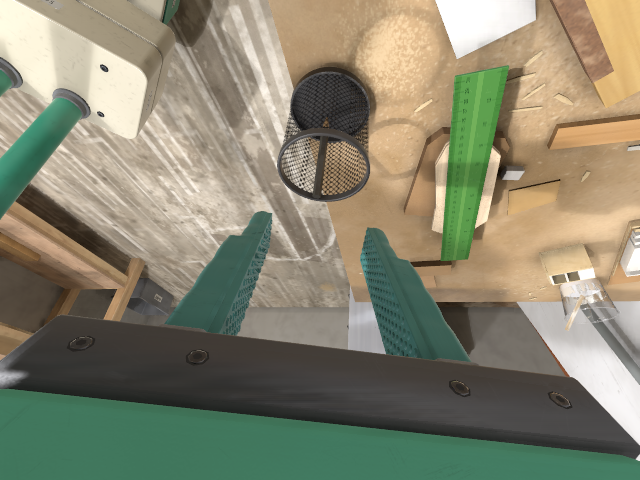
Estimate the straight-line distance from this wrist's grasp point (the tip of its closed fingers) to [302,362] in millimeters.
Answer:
139

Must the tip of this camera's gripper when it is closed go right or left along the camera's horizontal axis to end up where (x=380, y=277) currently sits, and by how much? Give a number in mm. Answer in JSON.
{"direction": "right", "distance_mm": 31}

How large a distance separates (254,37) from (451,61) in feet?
3.080

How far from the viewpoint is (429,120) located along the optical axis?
341 millimetres

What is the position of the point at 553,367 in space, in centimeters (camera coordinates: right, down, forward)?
(165.5, 90.4, 226.7)

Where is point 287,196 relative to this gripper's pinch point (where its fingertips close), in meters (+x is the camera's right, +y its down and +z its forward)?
(-0.166, -0.223, 1.446)

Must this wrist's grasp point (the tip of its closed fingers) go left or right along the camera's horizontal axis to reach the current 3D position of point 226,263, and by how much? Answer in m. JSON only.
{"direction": "left", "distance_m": 0.036}

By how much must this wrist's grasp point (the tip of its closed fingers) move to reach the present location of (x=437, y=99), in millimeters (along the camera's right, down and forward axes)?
(119, -139, 112)

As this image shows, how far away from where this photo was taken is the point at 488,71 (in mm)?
262

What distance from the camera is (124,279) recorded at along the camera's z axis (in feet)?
7.376

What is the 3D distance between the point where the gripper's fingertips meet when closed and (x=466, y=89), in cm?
19.3

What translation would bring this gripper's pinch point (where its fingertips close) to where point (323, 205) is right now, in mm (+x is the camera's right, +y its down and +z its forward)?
(20, -180, 1483)

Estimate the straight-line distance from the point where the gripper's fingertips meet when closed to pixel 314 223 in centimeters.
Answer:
162.6

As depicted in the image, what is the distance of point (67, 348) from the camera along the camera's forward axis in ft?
0.214

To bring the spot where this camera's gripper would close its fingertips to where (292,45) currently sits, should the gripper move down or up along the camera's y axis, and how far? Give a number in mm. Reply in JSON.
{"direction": "up", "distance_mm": 174}

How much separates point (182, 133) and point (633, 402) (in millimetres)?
1697

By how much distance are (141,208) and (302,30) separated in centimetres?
187.1

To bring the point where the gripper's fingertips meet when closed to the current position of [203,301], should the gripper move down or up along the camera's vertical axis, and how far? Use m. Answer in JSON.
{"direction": "down", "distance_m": 0.022}

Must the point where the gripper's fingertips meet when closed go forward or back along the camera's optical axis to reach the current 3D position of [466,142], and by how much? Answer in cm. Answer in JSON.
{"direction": "forward", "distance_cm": 11.3}

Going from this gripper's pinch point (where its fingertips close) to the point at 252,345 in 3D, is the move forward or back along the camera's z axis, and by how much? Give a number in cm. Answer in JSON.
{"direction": "back", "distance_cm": 13.4}
